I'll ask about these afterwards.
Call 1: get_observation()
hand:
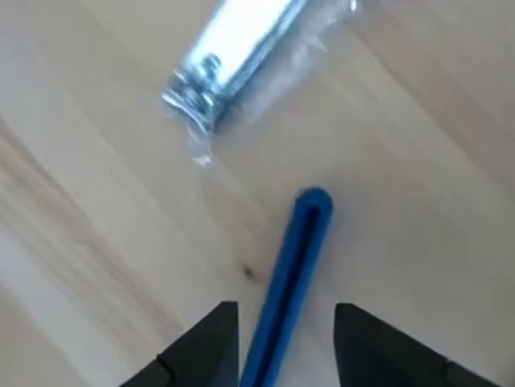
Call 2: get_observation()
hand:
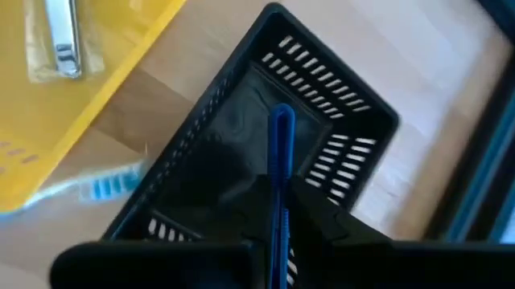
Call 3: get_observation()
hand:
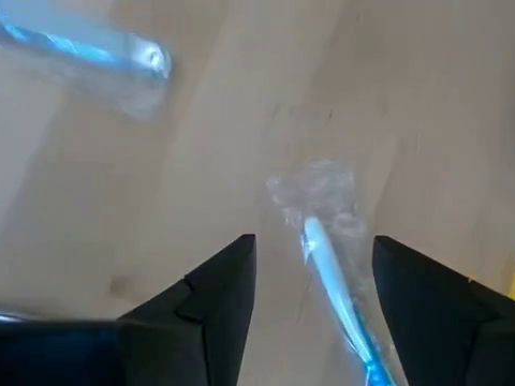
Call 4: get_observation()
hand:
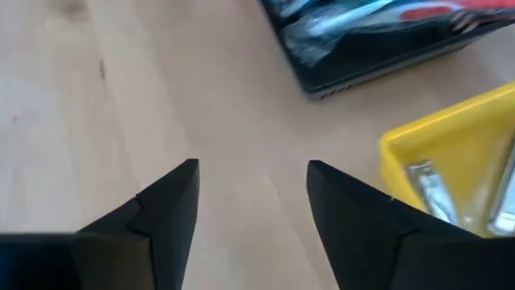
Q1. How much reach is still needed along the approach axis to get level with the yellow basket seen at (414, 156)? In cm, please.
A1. 9.0 centimeters

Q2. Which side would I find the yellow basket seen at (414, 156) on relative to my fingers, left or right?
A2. right

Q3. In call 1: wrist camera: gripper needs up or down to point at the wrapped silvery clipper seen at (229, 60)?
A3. up

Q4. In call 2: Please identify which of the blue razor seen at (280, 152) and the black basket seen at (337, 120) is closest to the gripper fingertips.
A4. the blue razor

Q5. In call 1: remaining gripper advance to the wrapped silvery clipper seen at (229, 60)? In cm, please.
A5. 2.4 centimeters

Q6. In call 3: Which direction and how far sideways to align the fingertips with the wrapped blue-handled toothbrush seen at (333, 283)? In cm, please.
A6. right: 1.0 centimeters

